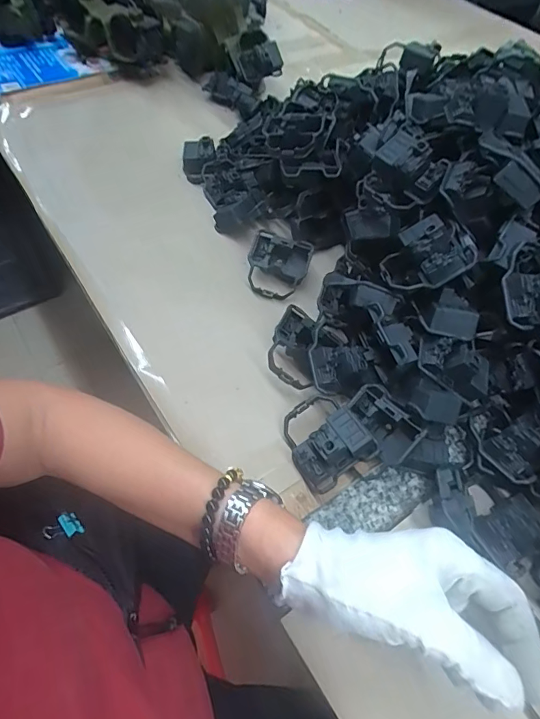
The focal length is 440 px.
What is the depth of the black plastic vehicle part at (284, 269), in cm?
51.6
